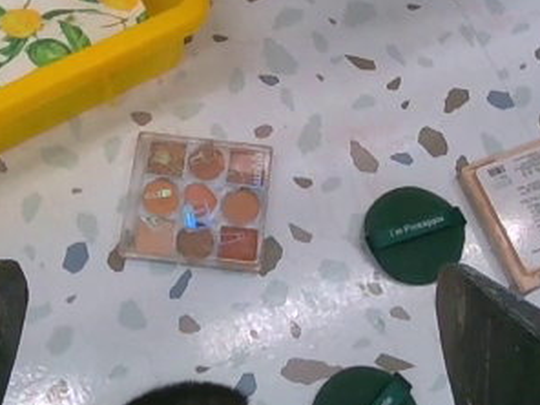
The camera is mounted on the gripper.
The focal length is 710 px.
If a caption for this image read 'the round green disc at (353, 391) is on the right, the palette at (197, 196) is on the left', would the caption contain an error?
no
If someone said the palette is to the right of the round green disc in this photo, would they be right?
no
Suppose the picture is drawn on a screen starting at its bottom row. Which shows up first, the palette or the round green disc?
the round green disc
